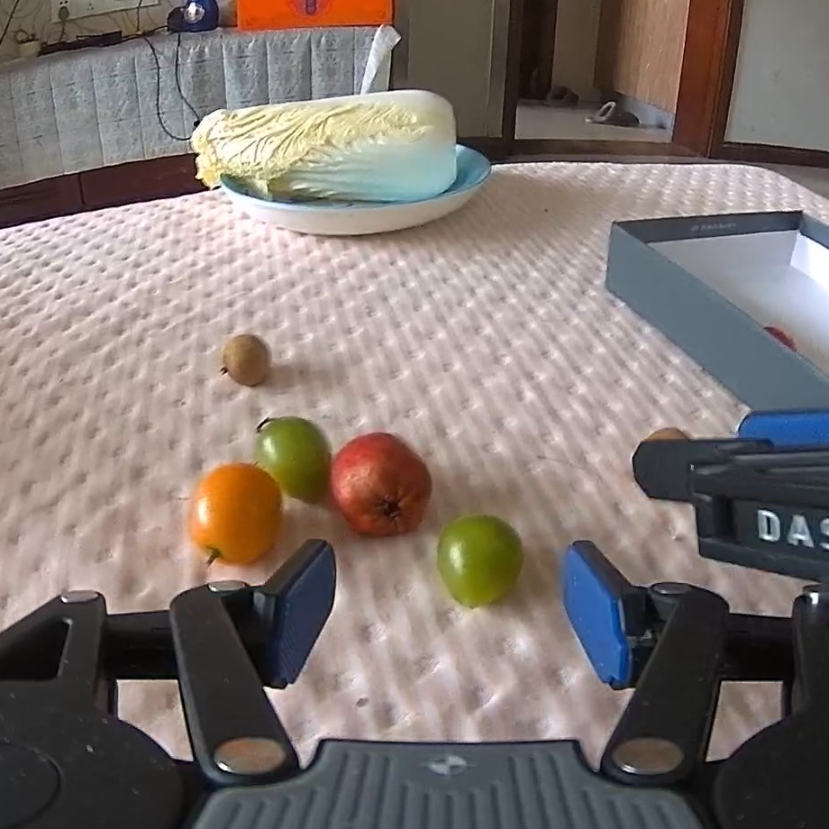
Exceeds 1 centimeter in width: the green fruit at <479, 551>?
Yes.
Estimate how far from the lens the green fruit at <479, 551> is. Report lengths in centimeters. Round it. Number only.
20
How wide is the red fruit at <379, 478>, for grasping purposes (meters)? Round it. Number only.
0.03
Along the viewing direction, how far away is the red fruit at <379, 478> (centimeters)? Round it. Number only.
22
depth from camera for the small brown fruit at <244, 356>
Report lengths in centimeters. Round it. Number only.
29
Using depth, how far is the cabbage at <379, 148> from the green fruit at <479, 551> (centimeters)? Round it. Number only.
33
